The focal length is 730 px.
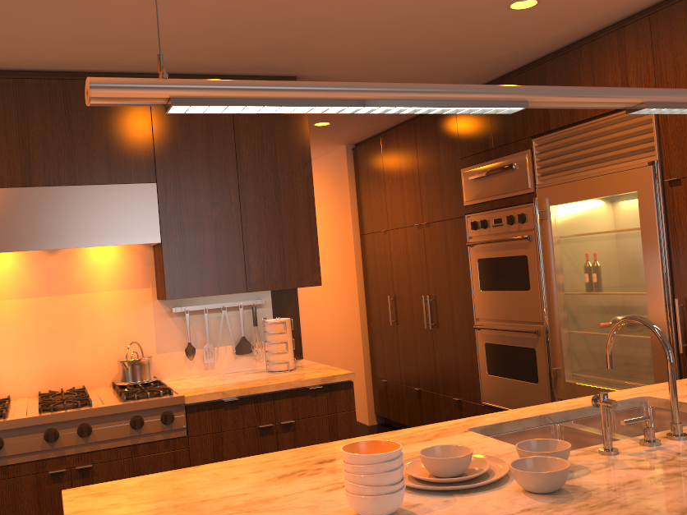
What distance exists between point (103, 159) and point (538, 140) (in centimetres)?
245

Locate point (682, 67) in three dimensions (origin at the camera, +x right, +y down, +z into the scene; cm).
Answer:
(153, -86, 333)

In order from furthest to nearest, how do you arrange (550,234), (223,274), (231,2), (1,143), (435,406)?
(435,406) → (550,234) → (223,274) → (1,143) → (231,2)

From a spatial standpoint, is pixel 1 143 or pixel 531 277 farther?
pixel 531 277

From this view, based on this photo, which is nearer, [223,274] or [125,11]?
[125,11]

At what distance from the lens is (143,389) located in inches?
146

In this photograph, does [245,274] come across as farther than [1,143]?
Yes

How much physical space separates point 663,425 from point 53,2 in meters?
2.77

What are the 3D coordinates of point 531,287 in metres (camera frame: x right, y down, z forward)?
(1.13, 0.18, 4.43)

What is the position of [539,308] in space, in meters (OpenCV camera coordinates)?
(1.17, 0.30, 4.38)

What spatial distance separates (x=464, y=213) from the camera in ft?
16.6

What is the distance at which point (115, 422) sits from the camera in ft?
11.0

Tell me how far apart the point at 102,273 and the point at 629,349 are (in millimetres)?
2828

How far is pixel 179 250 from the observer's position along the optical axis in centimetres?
386

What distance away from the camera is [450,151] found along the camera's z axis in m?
5.18

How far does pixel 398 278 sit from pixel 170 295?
261 centimetres

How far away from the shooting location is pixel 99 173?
12.2 feet

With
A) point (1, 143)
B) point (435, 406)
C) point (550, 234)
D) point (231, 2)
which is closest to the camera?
point (231, 2)

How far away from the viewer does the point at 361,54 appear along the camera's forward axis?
12.7 feet

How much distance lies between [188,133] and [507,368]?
8.14ft

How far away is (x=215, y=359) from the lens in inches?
166

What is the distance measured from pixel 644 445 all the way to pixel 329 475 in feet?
2.83

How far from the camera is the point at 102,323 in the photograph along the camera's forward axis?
398cm
